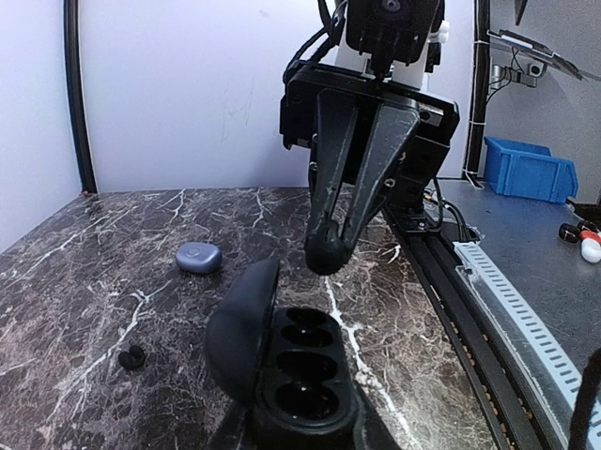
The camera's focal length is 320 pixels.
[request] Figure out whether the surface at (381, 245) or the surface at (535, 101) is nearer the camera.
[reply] the surface at (381, 245)
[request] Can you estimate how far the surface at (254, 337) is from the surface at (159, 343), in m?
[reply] approx. 0.262 m
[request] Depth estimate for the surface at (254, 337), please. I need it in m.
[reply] approx. 0.070 m
